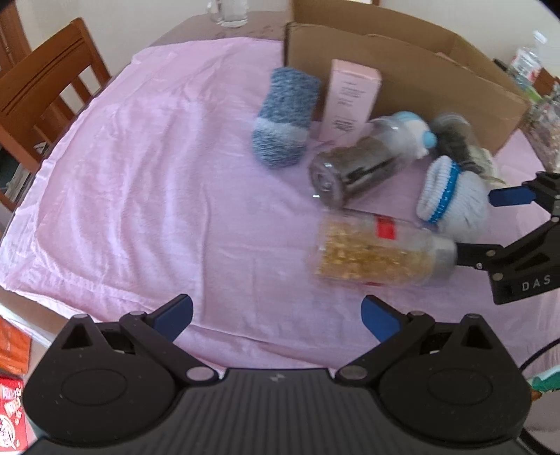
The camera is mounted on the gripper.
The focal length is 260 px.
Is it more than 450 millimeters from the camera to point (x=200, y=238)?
Nope.
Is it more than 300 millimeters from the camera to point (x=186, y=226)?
Nope.
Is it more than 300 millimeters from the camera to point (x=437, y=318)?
Nope.
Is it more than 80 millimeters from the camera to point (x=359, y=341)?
Yep.
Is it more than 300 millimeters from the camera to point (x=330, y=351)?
Nope.
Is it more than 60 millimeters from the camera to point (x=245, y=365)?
Yep.
